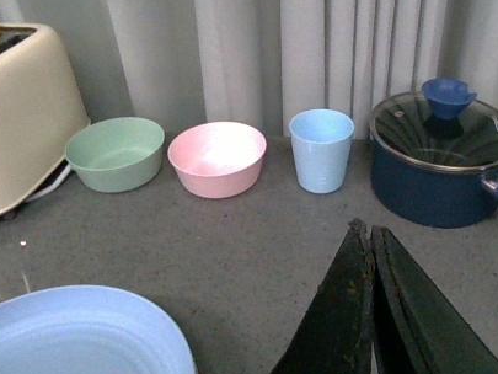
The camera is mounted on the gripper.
Input: To get rid of the green bowl seen at <114, 155> with a single half-width crop, which side should I cut away, right or left?
1) left
2) right
Output: 1) left
Input: If someone accidentally deleted half the image and the green bowl seen at <114, 155> vanished, which half went, right or left?
1) left
2) right
Output: 1) left
